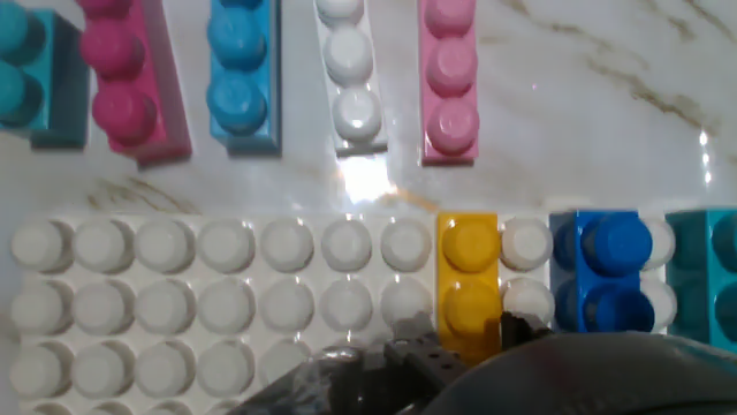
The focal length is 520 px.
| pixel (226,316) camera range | 0.217 m. |
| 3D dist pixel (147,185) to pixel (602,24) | 0.230 m. |
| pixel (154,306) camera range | 0.218 m. |
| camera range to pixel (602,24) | 0.254 m. |
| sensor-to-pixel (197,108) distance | 0.246 m. |
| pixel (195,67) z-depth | 0.248 m. |
